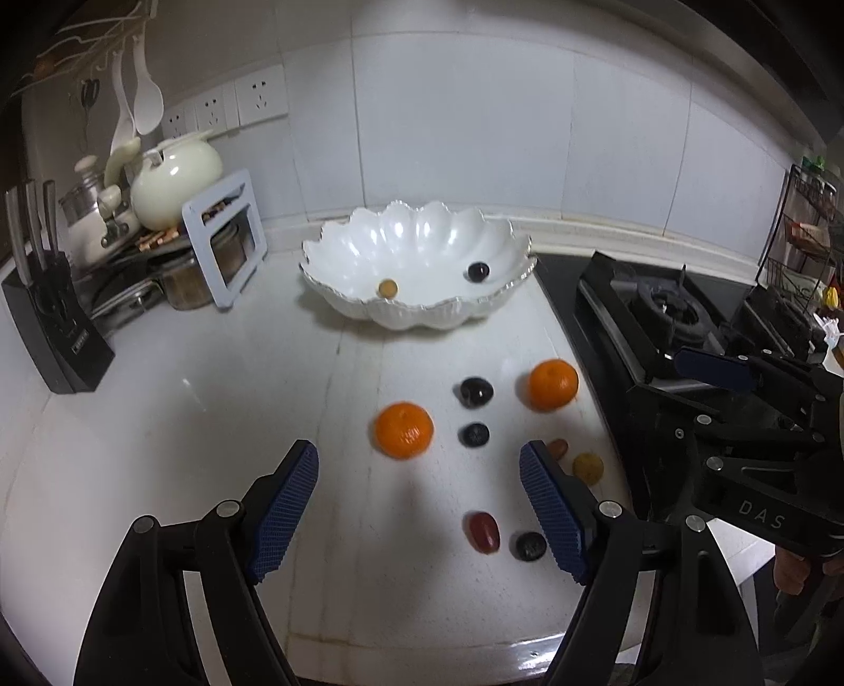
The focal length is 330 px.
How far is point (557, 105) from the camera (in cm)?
35.4
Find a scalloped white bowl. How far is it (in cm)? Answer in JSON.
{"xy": [426, 248], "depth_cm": 47.2}
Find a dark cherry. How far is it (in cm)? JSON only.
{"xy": [476, 391], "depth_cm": 27.1}
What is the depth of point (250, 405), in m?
0.290
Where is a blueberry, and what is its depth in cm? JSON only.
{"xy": [531, 546], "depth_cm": 18.2}
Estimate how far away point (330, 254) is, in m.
0.405
